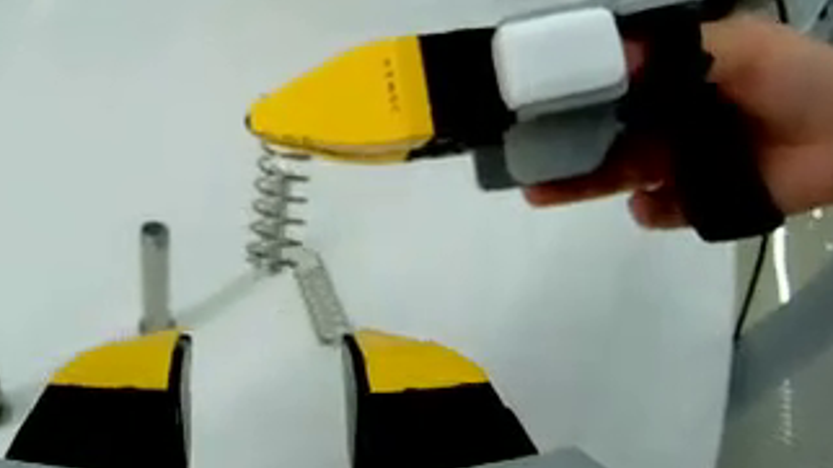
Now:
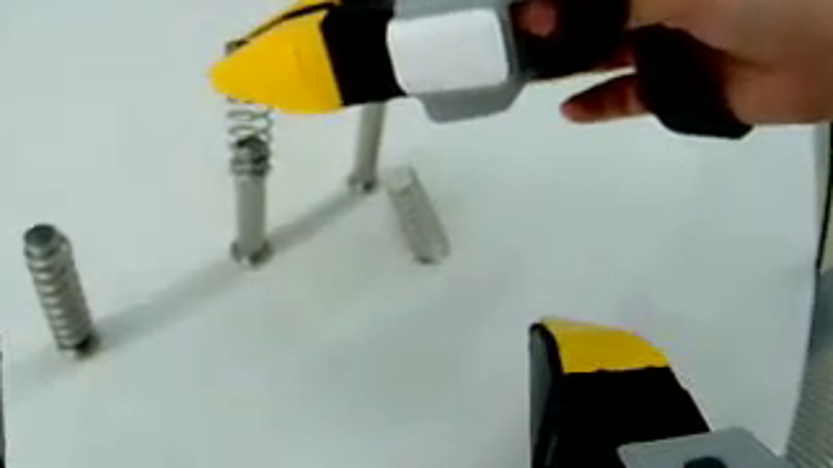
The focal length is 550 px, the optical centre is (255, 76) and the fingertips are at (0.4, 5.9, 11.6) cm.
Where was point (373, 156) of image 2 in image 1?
[278, 239]
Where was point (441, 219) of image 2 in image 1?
[342, 302]
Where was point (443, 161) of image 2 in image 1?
[342, 245]
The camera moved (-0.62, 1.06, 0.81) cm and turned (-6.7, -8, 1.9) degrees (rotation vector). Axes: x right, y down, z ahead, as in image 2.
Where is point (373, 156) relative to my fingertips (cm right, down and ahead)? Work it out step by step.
Same point in image 1: (278, 239)
Lens distortion: too large to triangulate
Depth ≈ 25.8 cm
Right of the camera ≈ 5.7 cm
Down from the camera ≈ 3.9 cm
From the fingertips = (right, down, depth) - fingertips = (5.7, 3.9, 25.8) - (0.4, 5.9, 11.6) = (5.3, -2.0, 14.2) cm
Is that point where the fingertips would close? no
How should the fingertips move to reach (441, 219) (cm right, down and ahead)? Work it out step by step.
Same point in image 1: (342, 302)
Lens distortion: too large to triangulate
Depth ≈ 24.6 cm
Right of the camera ≈ 8.9 cm
Down from the camera ≈ 6.9 cm
From the fingertips = (right, down, depth) - fingertips = (8.9, 6.9, 24.6) - (0.4, 5.9, 11.6) = (8.5, 1.0, 13.0) cm
Is that point where the fingertips would close? no
